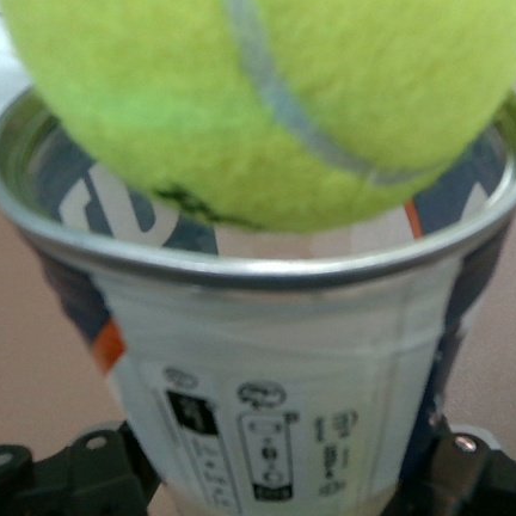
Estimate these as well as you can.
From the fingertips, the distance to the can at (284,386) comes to 10.6 cm.
